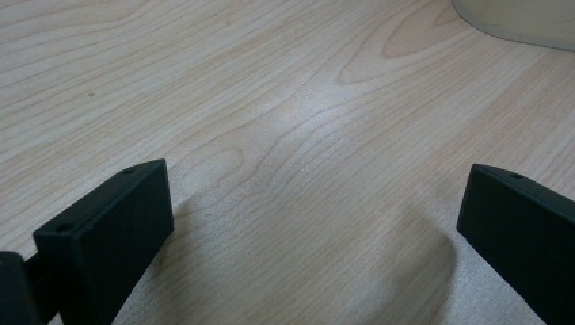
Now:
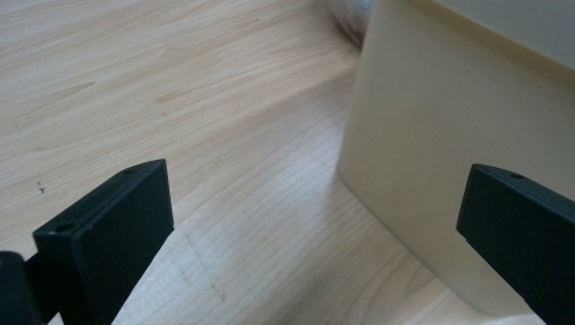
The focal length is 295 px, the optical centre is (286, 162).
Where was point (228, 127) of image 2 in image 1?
out of view
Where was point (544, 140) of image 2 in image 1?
out of view
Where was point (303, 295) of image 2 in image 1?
[317, 25]
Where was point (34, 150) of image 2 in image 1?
out of view
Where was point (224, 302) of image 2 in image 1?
[228, 27]
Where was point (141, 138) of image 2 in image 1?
out of view
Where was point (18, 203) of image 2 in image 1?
out of view
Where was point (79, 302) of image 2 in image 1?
on the gripper
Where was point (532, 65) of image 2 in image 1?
out of view
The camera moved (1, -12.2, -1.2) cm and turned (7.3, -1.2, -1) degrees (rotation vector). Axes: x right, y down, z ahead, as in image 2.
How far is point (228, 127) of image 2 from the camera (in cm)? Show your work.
Same point in image 1: out of view, so can't triangulate
Estimated depth ≈ 22.8 cm
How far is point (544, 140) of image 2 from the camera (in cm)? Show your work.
Same point in image 1: out of view, so can't triangulate
Estimated depth ≈ 9.1 cm
